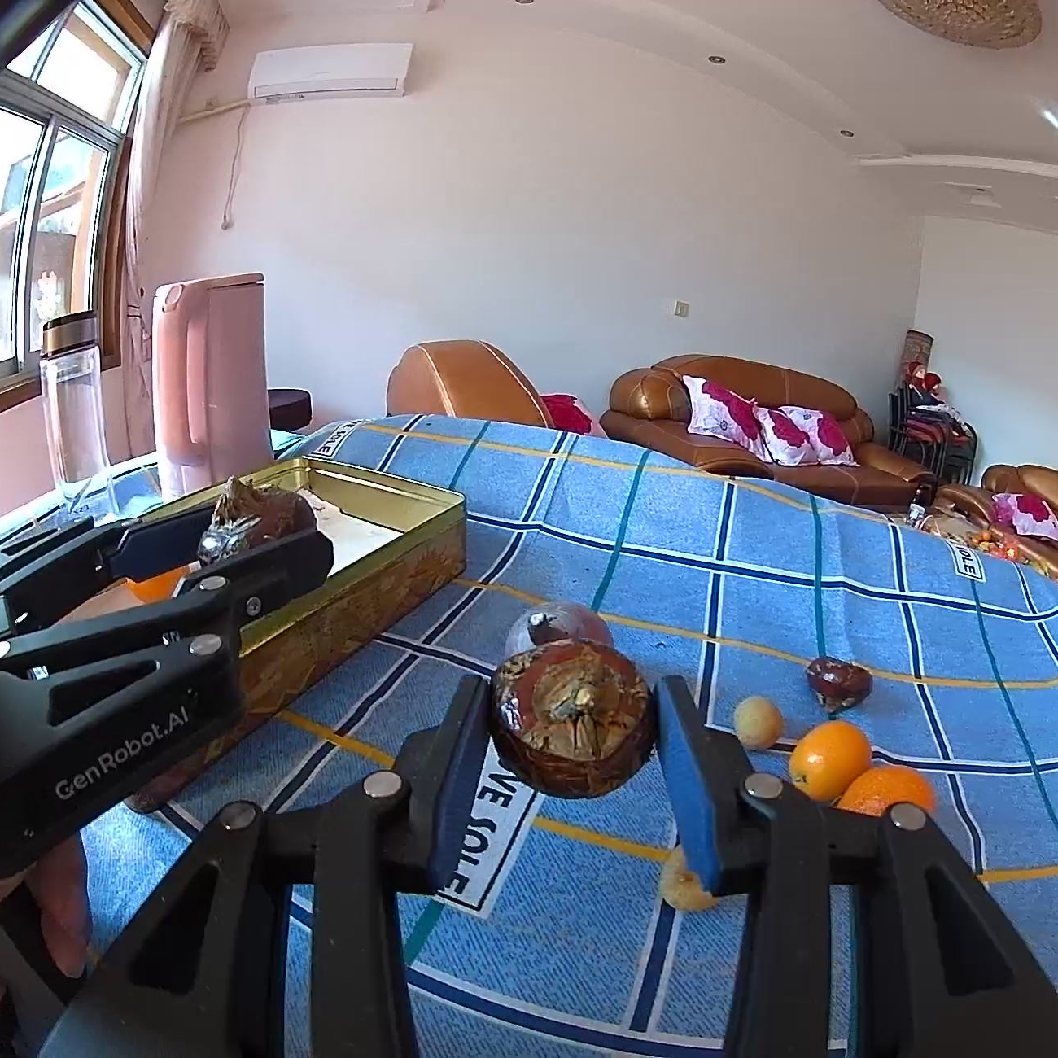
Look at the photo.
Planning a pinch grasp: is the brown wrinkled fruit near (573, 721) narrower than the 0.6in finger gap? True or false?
false
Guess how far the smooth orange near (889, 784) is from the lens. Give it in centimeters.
15.1cm
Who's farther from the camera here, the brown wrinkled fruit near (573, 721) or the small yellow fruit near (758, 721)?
the small yellow fruit
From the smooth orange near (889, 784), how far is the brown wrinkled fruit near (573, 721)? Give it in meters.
0.144m
